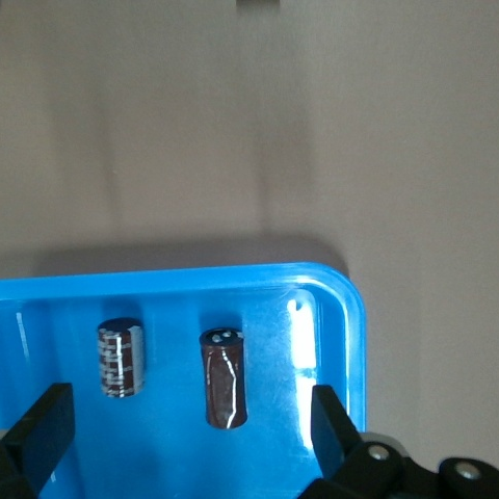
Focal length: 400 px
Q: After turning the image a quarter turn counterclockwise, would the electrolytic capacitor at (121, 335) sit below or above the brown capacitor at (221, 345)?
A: Below.
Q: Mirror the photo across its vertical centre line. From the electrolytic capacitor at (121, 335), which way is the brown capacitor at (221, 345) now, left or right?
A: Left.
